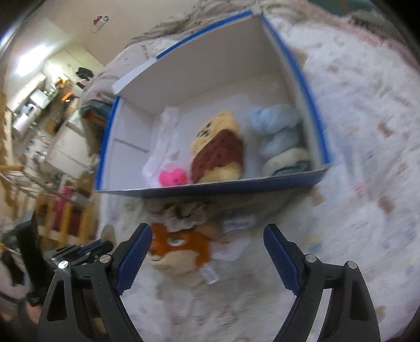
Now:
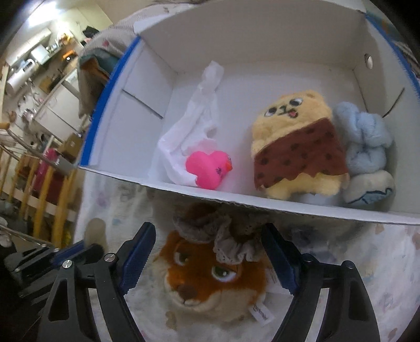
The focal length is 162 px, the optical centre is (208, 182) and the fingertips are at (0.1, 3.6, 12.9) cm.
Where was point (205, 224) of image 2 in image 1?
[163, 211]
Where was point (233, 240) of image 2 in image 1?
[176, 217]
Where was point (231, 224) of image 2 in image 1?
[177, 209]
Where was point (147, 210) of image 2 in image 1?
[143, 216]
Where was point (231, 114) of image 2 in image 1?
[186, 141]
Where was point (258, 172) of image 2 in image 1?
[191, 175]
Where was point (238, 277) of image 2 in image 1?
[185, 243]
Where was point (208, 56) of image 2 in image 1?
[168, 99]
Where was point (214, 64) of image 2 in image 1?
[168, 109]
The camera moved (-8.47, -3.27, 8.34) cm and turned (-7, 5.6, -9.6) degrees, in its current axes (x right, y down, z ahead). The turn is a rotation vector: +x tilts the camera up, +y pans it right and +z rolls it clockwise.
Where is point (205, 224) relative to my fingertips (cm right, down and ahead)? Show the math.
Same point in image 1: (163, 211)
Lens distortion: small
Without the rotation = (163, 211) rotated by (7, -5.6, 9.6) degrees = (143, 182)
Shift in x = 143 - 205 = -62 px
Pixels from centre = 143 - 208 = -65 px
Depth = (focal length * move right - pixels from centre * move ahead) / shift = (162 * (-8.47) - (-65) * 8.34) / (-62) = (-1372.14 - (-542.1)) / (-62) = -830.04 / (-62) = 13.4 cm
Right of the camera = (x - centre x) * depth / focal length = (205 - 208) * 13.4 / 162 = -0.2 cm
Down from the camera = (y - centre y) * depth / focal length = (224 - 182) * 13.4 / 162 = 3.5 cm
Offset = (right, down, depth) - fingertips = (-0.2, 3.5, 13.4) - (0.1, 3.6, 12.9) = (-0.3, -0.1, 0.5) cm
If I closed now, would that point be between the fingertips? yes
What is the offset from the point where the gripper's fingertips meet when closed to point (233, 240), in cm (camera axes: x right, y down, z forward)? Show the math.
Same point in image 1: (176, 217)
Lens distortion: small
Without the rotation = (176, 217) rotated by (7, -5.6, 9.6) degrees = (156, 190)
Shift in x = 156 - 233 = -77 px
Pixels from centre = 156 - 208 = -52 px
Depth = (focal length * move right - pixels from centre * move ahead) / shift = (162 * (-8.47) - (-52) * 8.34) / (-77) = (-1372.14 - (-433.68)) / (-77) = -938.46 / (-77) = 12.2 cm
Right of the camera: about 1.9 cm
Down from the camera: about 4.6 cm
Offset = (right, down, depth) - fingertips = (1.9, 4.6, 12.2) - (0.1, 3.6, 12.9) = (1.8, 1.0, -0.7) cm
If I closed now, would that point be between the fingertips? yes
